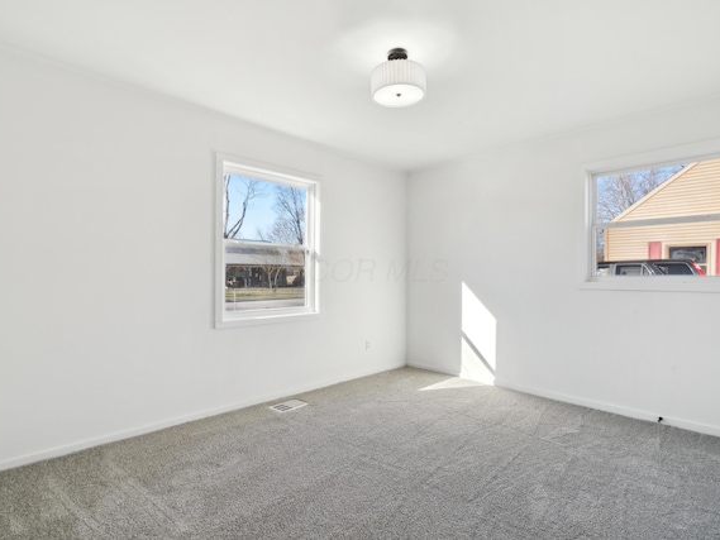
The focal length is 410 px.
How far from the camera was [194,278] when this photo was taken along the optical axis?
133 inches

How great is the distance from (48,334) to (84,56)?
1795 mm

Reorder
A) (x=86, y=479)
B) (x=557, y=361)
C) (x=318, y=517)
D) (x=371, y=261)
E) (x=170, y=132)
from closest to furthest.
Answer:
(x=318, y=517) < (x=86, y=479) < (x=170, y=132) < (x=557, y=361) < (x=371, y=261)

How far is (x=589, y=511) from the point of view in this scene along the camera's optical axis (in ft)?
6.78

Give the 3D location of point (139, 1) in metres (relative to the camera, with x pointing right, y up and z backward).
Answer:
(-1.12, 1.37, -2.09)

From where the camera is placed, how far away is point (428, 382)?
14.8ft

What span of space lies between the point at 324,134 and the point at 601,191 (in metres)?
2.66

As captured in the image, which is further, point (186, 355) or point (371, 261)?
point (371, 261)

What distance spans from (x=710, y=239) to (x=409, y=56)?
8.99 feet

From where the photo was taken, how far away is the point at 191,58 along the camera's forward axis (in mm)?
2619

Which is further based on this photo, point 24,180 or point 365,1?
point 24,180

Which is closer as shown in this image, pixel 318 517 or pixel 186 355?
pixel 318 517

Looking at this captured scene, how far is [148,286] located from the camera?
3101mm

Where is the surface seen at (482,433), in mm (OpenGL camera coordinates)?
(938, -1246, -3089)

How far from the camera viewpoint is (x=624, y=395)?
3.45 m

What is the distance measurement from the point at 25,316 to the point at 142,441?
113 cm

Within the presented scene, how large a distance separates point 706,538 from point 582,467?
0.71m

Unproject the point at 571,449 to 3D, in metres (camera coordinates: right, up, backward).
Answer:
(1.46, -1.24, -2.79)

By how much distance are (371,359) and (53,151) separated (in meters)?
3.59

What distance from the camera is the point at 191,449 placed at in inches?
111

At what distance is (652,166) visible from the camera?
341 cm

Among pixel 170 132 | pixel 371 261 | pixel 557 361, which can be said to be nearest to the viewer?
pixel 170 132

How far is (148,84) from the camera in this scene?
2971mm
